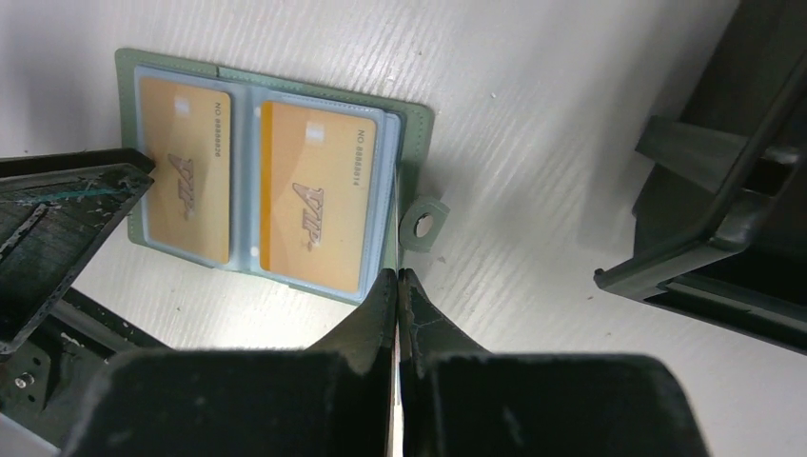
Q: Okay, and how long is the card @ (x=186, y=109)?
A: 8.5 cm.
